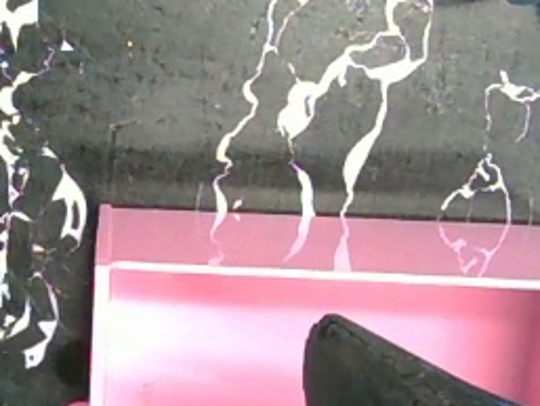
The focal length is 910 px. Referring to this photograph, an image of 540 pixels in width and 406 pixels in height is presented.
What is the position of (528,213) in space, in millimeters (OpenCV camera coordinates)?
(90, 4, 360)

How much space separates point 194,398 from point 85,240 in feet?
0.247

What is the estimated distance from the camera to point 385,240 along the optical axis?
1.069 ft

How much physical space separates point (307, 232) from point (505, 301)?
0.083 meters

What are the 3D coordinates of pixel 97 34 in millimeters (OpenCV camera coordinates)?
(-60, -59, 316)

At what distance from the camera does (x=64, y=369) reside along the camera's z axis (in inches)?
13.58

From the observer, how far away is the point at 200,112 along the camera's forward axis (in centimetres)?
32.9

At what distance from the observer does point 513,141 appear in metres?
0.352

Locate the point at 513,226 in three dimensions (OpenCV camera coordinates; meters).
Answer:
(0.085, 0.009, 0.360)

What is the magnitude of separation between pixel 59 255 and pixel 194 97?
76mm

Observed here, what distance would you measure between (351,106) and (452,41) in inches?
1.57

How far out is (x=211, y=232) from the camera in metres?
0.317

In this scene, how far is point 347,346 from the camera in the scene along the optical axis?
0.444ft

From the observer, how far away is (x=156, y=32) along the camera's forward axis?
0.319m

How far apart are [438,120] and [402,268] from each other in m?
0.068

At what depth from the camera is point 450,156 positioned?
34.9cm

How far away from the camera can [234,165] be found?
1.103 feet
